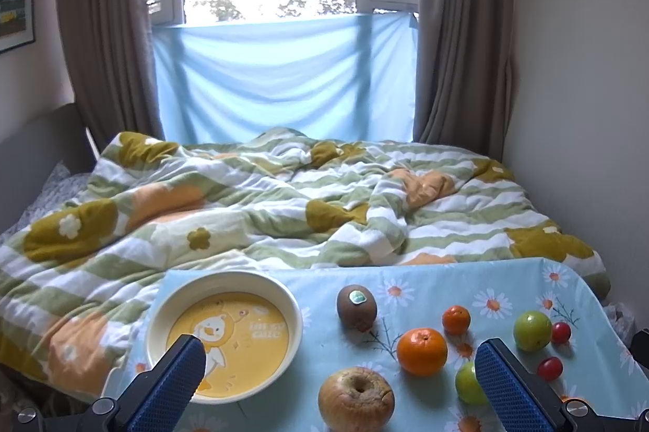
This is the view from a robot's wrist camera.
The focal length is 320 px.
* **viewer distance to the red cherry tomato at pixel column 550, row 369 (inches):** 12.1
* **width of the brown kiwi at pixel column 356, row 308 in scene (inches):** 2.0
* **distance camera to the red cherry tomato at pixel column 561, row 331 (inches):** 13.7
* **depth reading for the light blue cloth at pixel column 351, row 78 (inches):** 55.3
